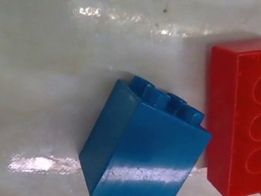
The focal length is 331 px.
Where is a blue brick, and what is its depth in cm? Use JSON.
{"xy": [143, 148], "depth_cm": 11.4}
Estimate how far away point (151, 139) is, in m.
0.11
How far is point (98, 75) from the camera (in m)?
0.13
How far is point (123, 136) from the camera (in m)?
0.11
